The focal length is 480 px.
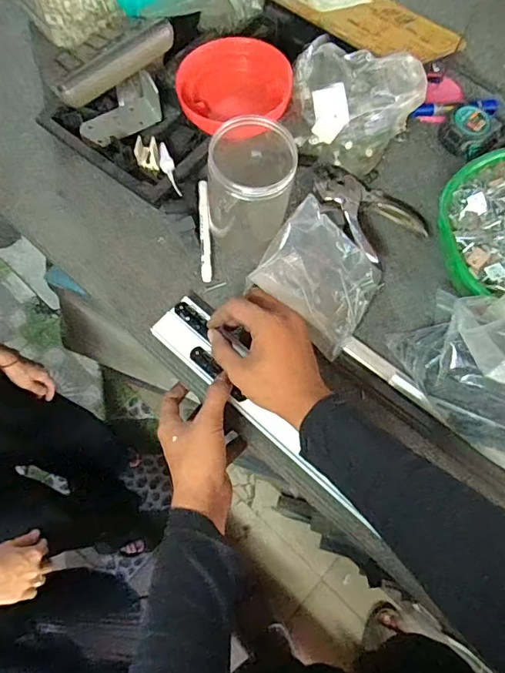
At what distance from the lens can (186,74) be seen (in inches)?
23.91

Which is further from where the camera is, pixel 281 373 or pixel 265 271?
pixel 265 271

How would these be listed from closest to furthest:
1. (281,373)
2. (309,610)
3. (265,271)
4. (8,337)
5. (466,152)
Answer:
(281,373), (265,271), (466,152), (309,610), (8,337)

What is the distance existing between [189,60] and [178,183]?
0.155m

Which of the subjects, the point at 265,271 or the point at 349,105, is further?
the point at 349,105

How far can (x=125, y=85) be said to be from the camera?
0.664 m

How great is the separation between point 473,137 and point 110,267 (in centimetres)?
51.4

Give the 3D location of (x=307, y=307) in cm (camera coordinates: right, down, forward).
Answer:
(6.3, -3.3, 54.1)

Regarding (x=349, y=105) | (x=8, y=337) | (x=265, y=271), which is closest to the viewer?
(x=265, y=271)

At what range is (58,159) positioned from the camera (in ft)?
2.204

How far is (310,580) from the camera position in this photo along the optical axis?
4.846 feet

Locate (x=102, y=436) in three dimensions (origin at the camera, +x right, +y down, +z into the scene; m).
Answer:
(-0.453, 0.300, 1.432)

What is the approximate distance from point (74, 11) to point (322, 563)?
1509 millimetres

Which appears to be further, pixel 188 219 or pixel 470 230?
pixel 188 219

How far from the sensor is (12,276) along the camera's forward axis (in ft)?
6.325

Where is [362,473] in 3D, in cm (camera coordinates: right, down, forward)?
(9.8, 12.2, 42.5)

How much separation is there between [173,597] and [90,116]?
59.7cm

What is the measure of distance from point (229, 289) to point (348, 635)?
4.233 feet

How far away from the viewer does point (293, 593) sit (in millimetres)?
1452

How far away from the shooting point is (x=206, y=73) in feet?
2.005

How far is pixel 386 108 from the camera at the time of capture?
595 mm

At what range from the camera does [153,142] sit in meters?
0.616

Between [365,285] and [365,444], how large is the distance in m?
0.214
